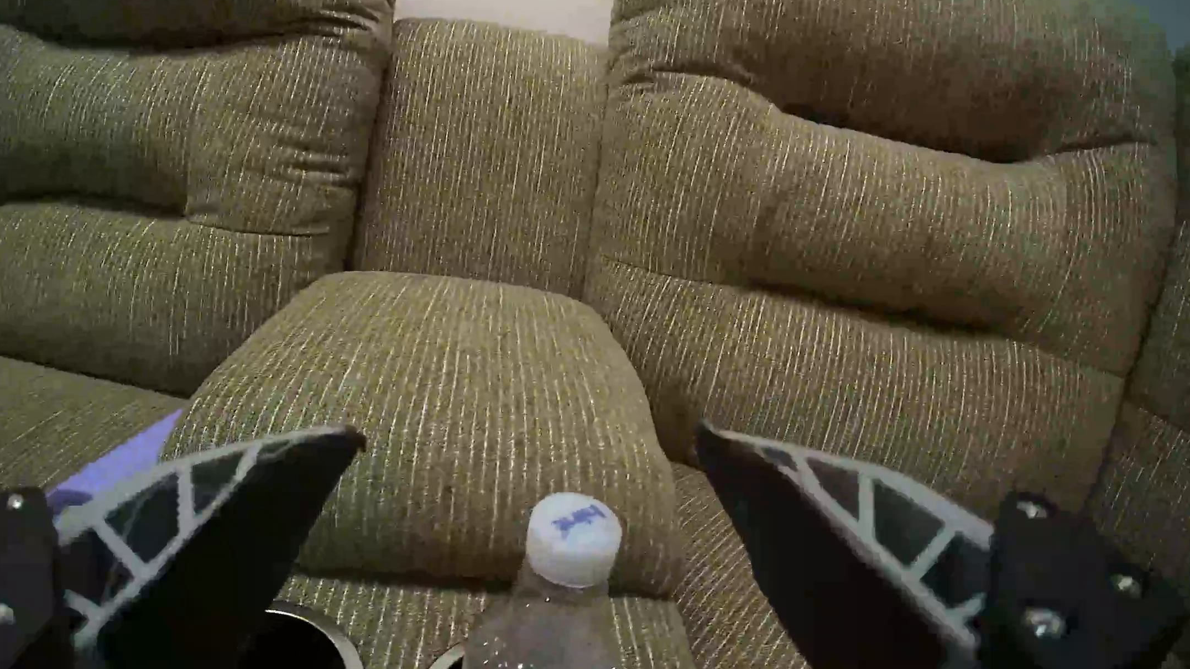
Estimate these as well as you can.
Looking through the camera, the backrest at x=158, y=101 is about 539 mm away.
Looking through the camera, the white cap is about 185 mm away.
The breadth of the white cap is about 33 mm.
